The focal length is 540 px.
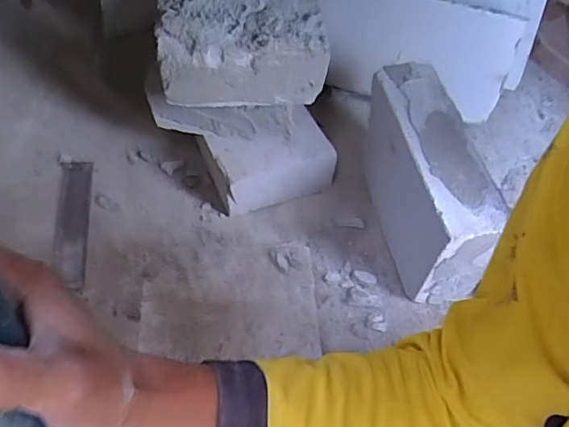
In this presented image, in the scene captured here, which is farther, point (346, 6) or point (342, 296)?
point (346, 6)

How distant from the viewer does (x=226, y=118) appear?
88.1 cm

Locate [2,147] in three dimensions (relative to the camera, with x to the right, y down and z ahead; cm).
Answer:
(-53.5, -12.6, 101.9)

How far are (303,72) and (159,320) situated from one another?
1.310 ft

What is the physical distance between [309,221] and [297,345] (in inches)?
11.42

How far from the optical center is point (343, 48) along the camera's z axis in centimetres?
104.2

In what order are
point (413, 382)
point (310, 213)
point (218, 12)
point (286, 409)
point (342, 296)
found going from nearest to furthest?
point (286, 409) < point (413, 382) < point (218, 12) < point (342, 296) < point (310, 213)

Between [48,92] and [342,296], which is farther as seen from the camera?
[48,92]

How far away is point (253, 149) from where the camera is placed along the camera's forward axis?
0.901 m

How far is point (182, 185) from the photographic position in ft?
3.201

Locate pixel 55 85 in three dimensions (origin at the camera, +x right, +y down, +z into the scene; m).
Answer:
(-0.480, -0.268, 1.129)

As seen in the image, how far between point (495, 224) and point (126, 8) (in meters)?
0.779

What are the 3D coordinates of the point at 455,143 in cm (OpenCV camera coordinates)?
(25.8, -10.5, 81.3)

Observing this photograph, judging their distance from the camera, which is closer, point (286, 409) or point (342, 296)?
point (286, 409)

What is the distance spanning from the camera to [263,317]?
2.389 feet

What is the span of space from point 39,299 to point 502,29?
1011 mm

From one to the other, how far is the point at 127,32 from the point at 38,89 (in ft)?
0.790

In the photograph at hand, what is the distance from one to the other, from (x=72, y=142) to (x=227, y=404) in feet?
2.817

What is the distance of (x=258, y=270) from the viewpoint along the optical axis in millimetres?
773

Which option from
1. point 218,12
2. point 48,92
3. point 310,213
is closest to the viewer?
point 218,12

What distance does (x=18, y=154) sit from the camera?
3.303 ft

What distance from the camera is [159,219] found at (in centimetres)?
93.9

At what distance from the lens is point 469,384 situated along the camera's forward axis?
0.323m
